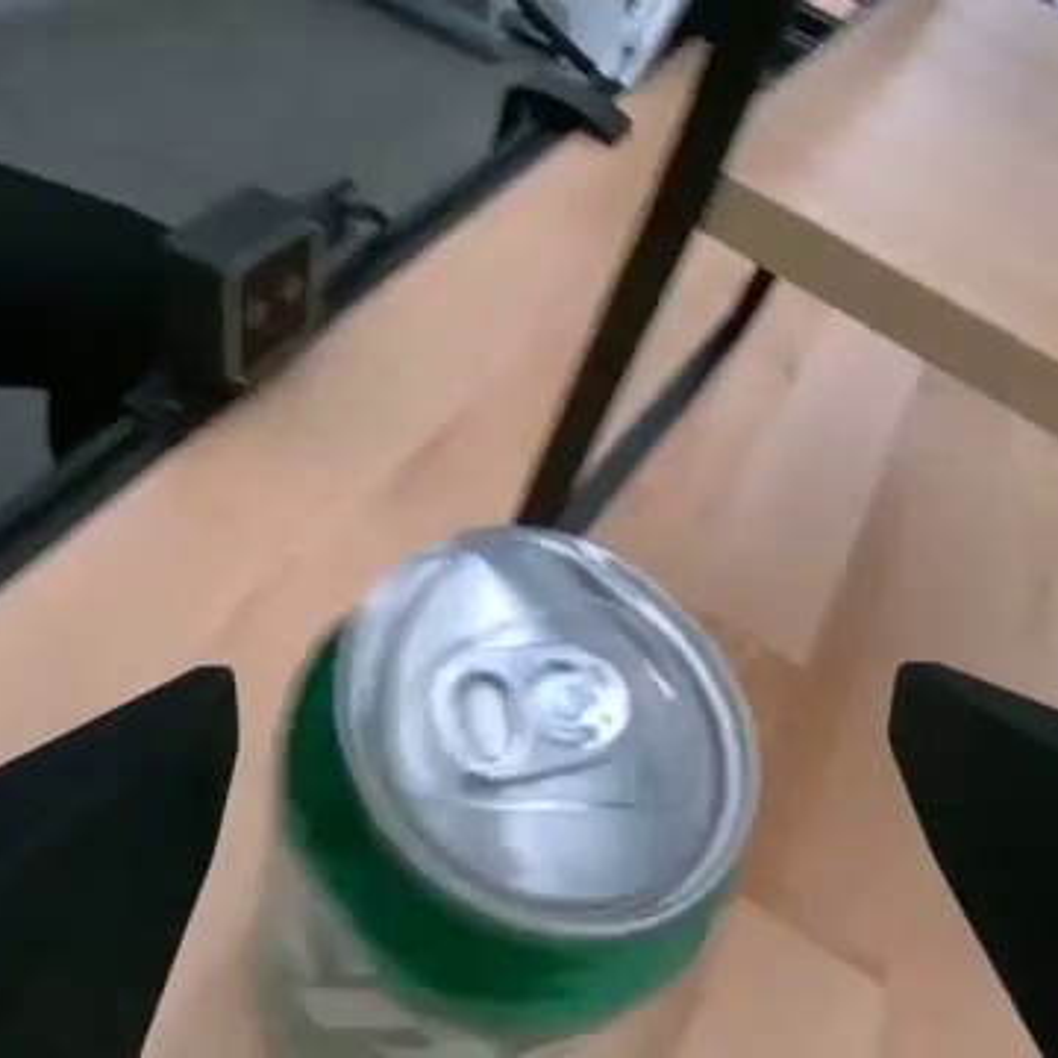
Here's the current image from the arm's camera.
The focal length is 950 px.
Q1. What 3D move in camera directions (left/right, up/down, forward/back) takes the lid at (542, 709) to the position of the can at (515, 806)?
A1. 4 millimeters left, 10 millimeters down and 8 millimeters back

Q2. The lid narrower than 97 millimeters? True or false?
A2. true

